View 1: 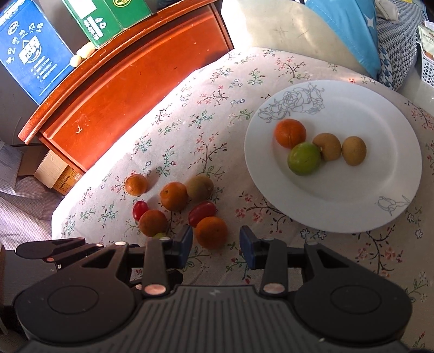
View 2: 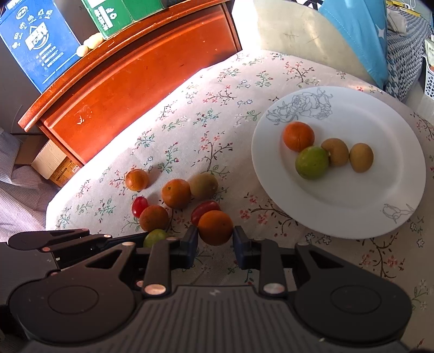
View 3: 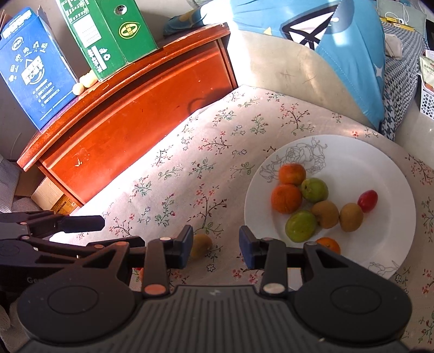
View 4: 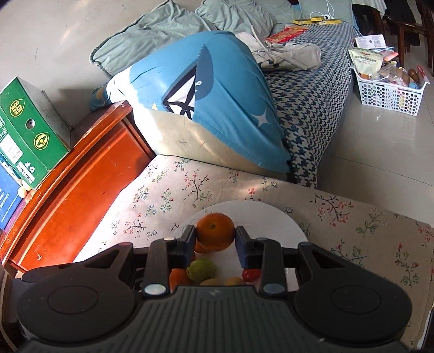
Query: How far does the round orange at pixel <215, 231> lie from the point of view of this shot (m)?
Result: 0.14 m.
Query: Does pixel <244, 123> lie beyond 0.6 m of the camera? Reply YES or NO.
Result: NO.
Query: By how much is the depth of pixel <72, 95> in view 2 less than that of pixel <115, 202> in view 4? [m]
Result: 0.15 m.
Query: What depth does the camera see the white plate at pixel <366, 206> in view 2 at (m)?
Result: 0.14 m.
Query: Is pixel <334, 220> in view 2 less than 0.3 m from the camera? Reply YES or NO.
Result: YES.
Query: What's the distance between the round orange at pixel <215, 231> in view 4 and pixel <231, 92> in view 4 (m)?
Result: 0.16 m.
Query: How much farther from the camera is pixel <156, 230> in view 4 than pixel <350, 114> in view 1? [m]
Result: 0.13 m.
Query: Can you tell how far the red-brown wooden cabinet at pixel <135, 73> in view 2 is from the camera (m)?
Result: 0.32 m.
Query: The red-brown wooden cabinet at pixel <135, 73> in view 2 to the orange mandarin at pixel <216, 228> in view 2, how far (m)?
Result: 0.34 m.
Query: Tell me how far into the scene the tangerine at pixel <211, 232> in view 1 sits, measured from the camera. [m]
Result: 0.17 m.
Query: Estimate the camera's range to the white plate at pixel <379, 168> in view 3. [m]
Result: 0.19 m.
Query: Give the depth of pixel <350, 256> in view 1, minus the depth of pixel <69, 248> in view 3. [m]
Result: 0.03 m.
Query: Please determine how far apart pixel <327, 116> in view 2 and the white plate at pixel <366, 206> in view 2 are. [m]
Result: 0.12 m.
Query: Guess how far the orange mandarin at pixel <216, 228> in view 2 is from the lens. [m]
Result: 0.14 m.
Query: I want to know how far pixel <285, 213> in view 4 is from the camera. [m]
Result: 0.25 m.
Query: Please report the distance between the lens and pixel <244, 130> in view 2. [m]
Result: 0.25 m.
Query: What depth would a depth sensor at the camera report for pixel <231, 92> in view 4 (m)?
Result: 0.22 m.
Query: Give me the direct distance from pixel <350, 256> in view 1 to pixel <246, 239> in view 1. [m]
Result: 0.11 m.
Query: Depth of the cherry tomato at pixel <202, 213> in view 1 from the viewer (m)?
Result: 0.20 m.
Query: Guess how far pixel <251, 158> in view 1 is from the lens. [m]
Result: 0.21 m.
